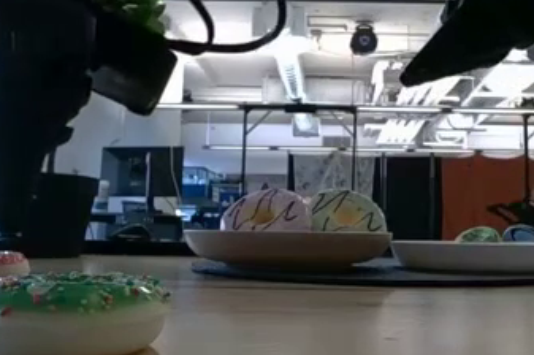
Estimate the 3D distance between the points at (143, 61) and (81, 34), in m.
0.084
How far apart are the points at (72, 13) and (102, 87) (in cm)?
11.3
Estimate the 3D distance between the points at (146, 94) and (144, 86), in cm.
1.0
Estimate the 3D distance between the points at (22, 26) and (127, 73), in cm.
9.1
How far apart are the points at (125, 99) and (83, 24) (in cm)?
11.6
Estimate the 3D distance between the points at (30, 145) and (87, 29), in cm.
8.0
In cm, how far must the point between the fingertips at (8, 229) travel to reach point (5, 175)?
3.2
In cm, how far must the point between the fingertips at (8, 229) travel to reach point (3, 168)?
3.5
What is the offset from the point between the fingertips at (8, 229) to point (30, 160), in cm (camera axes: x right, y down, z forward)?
1.7, -3.6, -0.8
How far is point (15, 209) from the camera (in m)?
0.268
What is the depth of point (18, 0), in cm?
21.8
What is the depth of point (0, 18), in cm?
21.3
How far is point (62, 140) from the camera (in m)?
0.329
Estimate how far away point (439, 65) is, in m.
0.345
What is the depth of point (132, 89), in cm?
32.7
